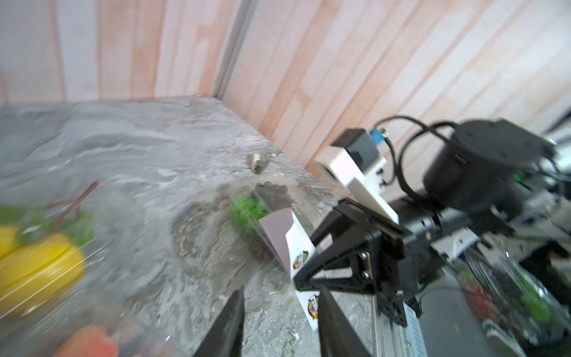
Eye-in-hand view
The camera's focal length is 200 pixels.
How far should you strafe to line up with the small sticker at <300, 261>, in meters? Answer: 0.019m to the right
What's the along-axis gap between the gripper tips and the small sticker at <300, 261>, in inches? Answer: 3.2in
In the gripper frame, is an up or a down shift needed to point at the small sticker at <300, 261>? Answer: down
